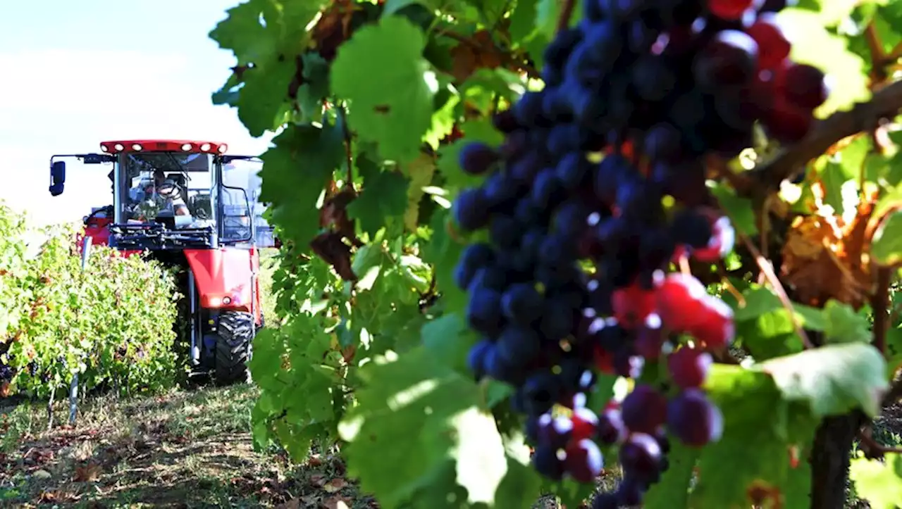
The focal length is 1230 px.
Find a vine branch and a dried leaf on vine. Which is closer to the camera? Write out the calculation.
Vine branch: pixel (778, 289), depth ≈ 47.0 cm
Dried leaf on vine: pixel (828, 258), depth ≈ 56.0 cm
Compare the depths: 47.0 < 56.0
Closer: vine branch
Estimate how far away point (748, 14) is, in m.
0.432
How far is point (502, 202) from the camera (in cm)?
47.8
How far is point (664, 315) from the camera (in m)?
0.431
